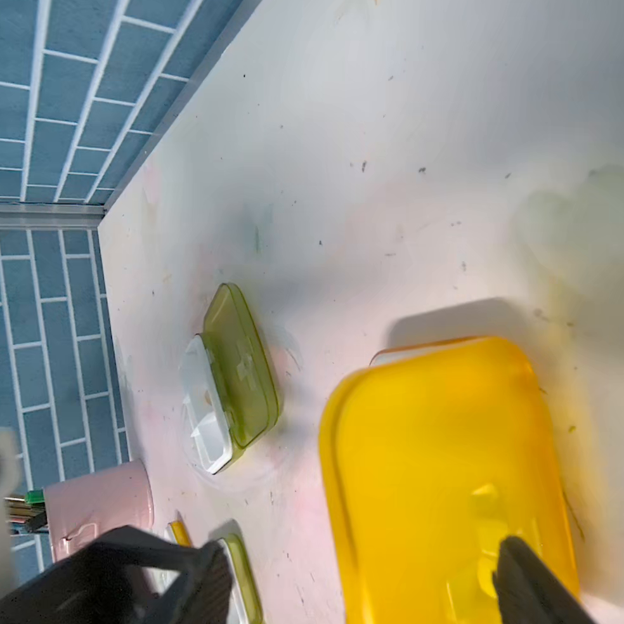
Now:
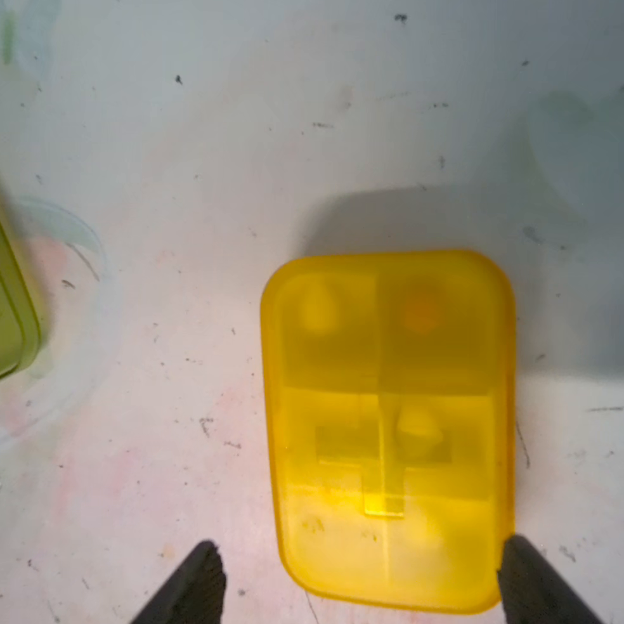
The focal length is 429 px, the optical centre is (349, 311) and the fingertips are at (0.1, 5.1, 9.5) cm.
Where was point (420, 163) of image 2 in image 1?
[450, 270]
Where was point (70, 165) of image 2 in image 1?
[283, 303]
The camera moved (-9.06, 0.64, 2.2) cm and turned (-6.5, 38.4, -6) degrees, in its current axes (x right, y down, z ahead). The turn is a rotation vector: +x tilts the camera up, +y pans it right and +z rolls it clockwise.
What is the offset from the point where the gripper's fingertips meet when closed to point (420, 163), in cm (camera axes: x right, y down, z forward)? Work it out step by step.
In image 1: (450, 270)
Lens distortion: small
Corrected for the turn = (450, 270) rotated by (6.5, -38.4, 6) degrees = (154, 209)
Disparity in x = 154 - 420 = -266 px
Pixels from centre = 154 - 349 = -195 px
Depth = (focal length * move right - pixels from centre * move ahead) / disparity = (429 * (-9.06) - (-195) * 2.2) / (-266) = (-3886.74 - (-429)) / (-266) = -3457.74 / (-266) = 13.0 cm
Right of the camera: about 2.1 cm
Down from the camera: about -4.2 cm
Offset = (right, down, depth) - fingertips = (2.1, -4.2, 13.0) - (0.1, 5.1, 9.5) = (2.0, -9.3, 3.5) cm
Between the fingers? no
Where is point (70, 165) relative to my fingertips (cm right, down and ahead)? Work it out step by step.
In image 1: (283, 303)
Lens distortion: small
Corrected for the turn = (283, 303) rotated by (6.5, -38.4, 6) degrees = (-111, 206)
Disparity in x = -111 - 70 = -181 px
Pixels from centre = -111 - 349 = -460 px
Depth = (focal length * move right - pixels from centre * move ahead) / disparity = (429 * (-9.06) - (-460) * 2.2) / (-181) = (-3886.74 - (-1012)) / (-181) = -2874.74 / (-181) = 15.9 cm
Right of the camera: about -10.4 cm
Down from the camera: about -5.1 cm
Offset = (right, down, depth) - fingertips = (-10.4, -5.1, 15.9) - (0.1, 5.1, 9.5) = (-10.5, -10.2, 6.4) cm
Between the fingers? no
